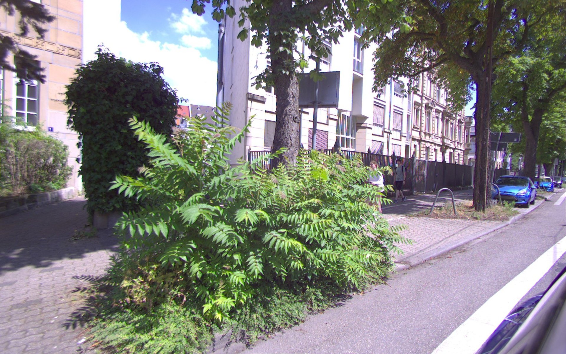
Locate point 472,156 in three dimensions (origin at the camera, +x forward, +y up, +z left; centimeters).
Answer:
(5189, 298, -3435)

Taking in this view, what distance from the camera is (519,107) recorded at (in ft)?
61.8

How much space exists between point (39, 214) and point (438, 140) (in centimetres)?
3798

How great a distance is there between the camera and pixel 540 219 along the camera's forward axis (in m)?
9.71

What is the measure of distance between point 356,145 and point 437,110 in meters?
17.5

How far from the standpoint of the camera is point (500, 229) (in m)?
7.95

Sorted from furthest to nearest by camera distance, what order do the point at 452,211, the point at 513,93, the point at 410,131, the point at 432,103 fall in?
1. the point at 432,103
2. the point at 410,131
3. the point at 513,93
4. the point at 452,211

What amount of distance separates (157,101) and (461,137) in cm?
4656

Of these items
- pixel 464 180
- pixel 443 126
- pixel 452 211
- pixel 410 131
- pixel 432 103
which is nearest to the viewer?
pixel 452 211

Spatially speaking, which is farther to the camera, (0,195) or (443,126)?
(443,126)

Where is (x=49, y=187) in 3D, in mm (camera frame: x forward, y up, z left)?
(8928, -400, 7026)

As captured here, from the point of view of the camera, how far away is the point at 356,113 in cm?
2307

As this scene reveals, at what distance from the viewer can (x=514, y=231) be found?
769 centimetres

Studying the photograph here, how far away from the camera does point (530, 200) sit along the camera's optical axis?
13782 mm

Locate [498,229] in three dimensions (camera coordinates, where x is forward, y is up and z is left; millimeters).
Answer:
(7927, -1449, -5929)

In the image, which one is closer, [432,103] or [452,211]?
[452,211]

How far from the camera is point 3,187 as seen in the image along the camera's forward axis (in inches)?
312

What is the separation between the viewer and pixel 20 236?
4.96 metres

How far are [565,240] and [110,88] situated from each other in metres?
10.1

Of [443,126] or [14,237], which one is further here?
[443,126]

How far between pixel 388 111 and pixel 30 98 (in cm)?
2464

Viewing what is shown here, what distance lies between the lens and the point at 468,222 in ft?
28.1

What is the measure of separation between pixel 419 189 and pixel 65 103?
55.0 feet
